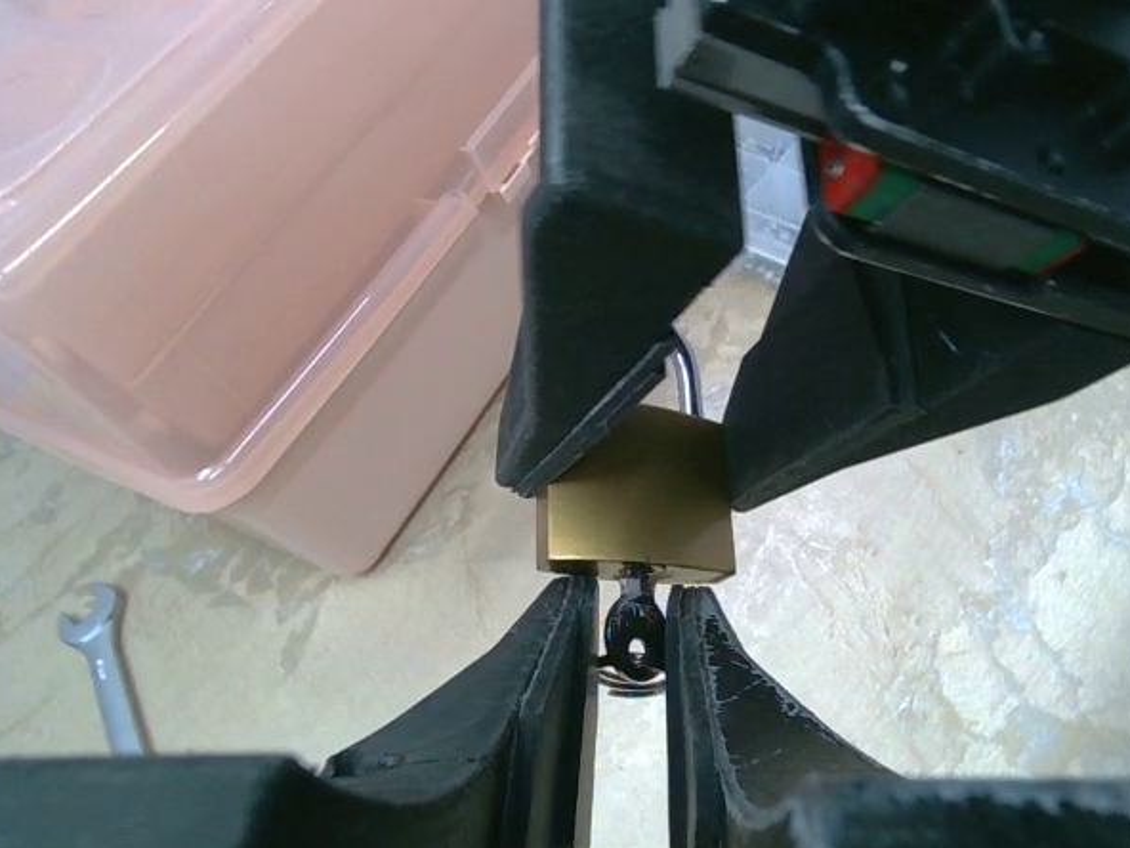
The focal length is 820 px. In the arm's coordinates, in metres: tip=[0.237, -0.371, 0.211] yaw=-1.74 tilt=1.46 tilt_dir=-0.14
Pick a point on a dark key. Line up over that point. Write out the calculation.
Dark key: at (636, 633)
Where the gripper would land: (636, 600)
Offset right in the image ≈ 0.005 m
Offset up in the image ≈ -0.013 m
Image right, in the arm's axes = (cos(yaw), sin(yaw)) = (cos(-1.74), sin(-1.74)) = (-0.168, -0.986)
Image up, in the arm's axes = (-sin(yaw), cos(yaw)) = (0.986, -0.168)
Move = offset right · image right + offset up · image up = 0.005 · (-0.168, -0.986) + (-0.013) · (0.986, -0.168) = (-0.014, -0.003) m
New position = tip + move = (0.237, -0.371) + (-0.014, -0.003) = (0.223, -0.374) m
Length of the move = √((-0.014)² + (-0.003)²) = 0.014 m
Lined up already (within 0.02 m)? 0.014 < 0.02, so yes
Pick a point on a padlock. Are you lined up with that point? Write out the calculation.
Padlock: at (638, 512)
Where the gripper would land: (636, 600)
Offset right in the image ≈ 0.005 m
Offset up in the image ≈ 0.008 m
Image right, in the arm's axes = (cos(yaw), sin(yaw)) = (cos(-1.74), sin(-1.74)) = (-0.168, -0.986)
Image up, in the arm's axes = (-sin(yaw), cos(yaw)) = (0.986, -0.168)
Move = offset right · image right + offset up · image up = 0.005 · (-0.168, -0.986) + 0.008 · (0.986, -0.168) = (0.007, -0.006) m
New position = tip + move = (0.237, -0.371) + (0.007, -0.006) = (0.244, -0.377) m
Length of the move = √(0.007² + (-0.006)²) = 0.009 m
Lined up (within 0.02 m)? 0.009 < 0.02, so yes
